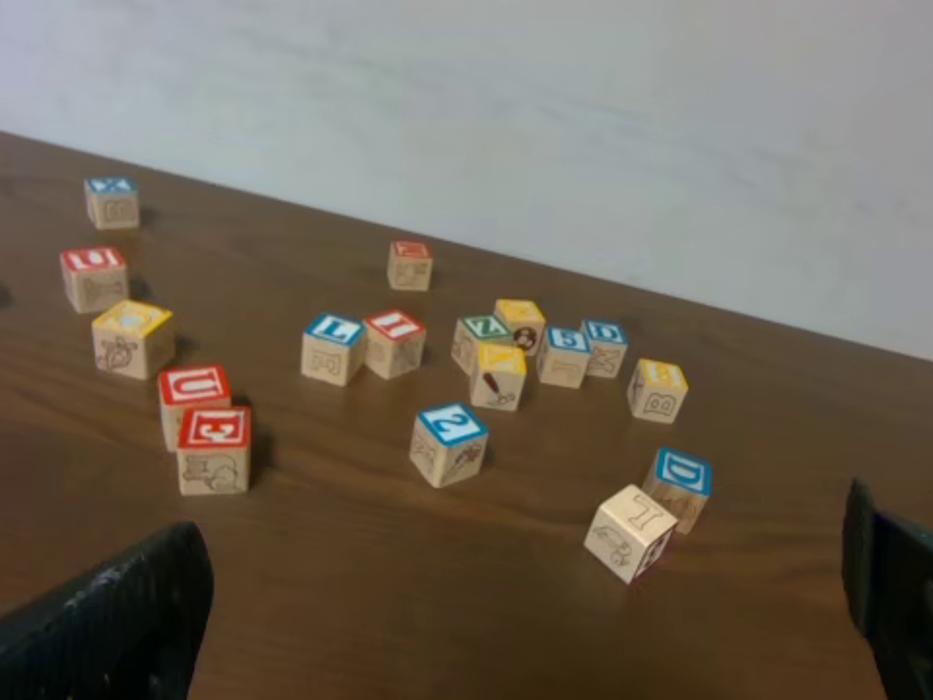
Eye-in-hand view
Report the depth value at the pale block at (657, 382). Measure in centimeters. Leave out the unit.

42.2

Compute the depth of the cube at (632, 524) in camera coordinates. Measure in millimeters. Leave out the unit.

307

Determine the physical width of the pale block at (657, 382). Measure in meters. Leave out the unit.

0.036

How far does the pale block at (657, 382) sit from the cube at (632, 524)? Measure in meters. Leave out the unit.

0.136

